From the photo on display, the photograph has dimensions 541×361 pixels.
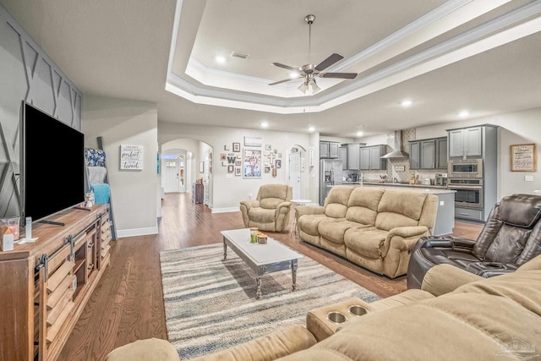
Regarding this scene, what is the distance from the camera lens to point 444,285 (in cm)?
147

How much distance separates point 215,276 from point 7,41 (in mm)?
3012

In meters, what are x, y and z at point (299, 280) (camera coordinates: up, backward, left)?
(-1.12, -2.79, -0.33)

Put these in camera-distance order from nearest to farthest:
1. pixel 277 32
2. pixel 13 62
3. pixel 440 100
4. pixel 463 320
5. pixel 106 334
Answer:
1. pixel 463 320
2. pixel 106 334
3. pixel 13 62
4. pixel 277 32
5. pixel 440 100

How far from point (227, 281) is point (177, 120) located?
204 inches

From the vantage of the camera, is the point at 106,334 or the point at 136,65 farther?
the point at 136,65

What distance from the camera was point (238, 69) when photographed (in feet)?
15.6

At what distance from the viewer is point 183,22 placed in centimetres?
286

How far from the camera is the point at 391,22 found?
3.21 metres

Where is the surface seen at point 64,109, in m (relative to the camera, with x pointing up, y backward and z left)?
(1.02, -3.56, 2.94)

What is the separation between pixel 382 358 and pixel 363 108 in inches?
228

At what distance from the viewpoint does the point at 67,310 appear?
1771mm

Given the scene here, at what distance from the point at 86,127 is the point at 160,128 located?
2528 mm

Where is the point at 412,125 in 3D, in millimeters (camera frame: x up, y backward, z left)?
(1649, -7473, -4250)

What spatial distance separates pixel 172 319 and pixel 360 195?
3008 mm

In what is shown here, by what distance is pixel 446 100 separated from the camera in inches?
191

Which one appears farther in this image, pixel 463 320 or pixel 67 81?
pixel 67 81

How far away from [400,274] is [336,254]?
918mm

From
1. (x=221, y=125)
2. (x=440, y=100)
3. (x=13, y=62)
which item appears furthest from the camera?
(x=221, y=125)

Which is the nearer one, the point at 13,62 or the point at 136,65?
the point at 13,62

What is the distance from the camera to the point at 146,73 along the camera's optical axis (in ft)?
11.5

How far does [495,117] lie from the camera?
6094mm

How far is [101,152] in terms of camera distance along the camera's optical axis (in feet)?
14.3
